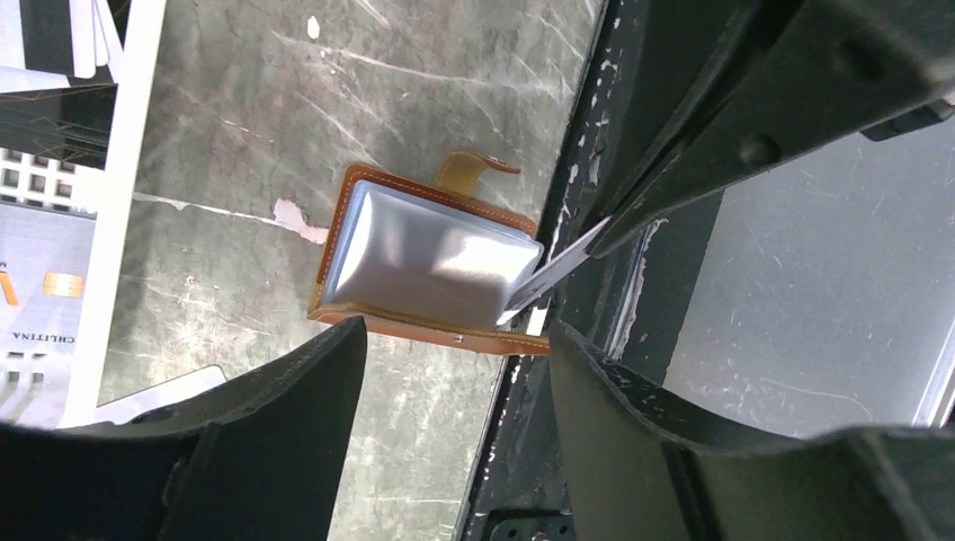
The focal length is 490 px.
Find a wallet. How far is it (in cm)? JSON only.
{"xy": [429, 256], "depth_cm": 22.9}
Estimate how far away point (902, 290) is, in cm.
43.8
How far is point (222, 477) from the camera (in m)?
0.066
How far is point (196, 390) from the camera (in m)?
0.218
